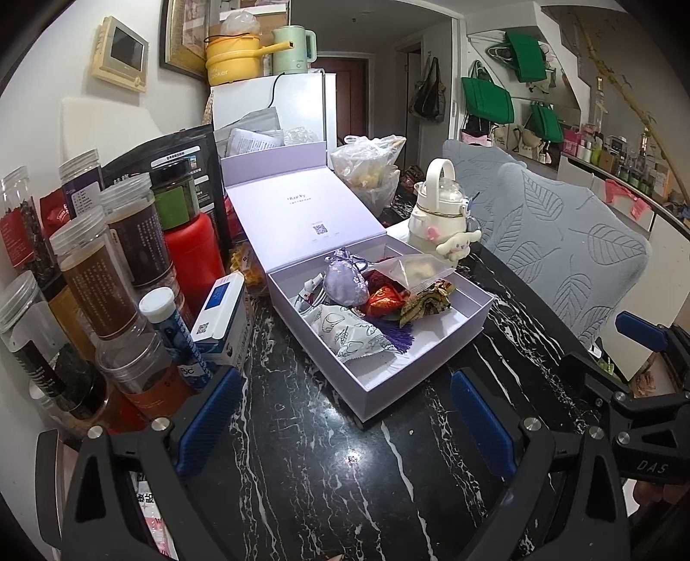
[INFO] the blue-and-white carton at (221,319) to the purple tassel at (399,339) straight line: 209 millimeters
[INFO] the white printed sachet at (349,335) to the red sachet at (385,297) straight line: 92 millimeters
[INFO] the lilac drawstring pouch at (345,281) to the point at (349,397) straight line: 135 millimeters
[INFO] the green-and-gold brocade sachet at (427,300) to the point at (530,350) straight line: 178 millimeters
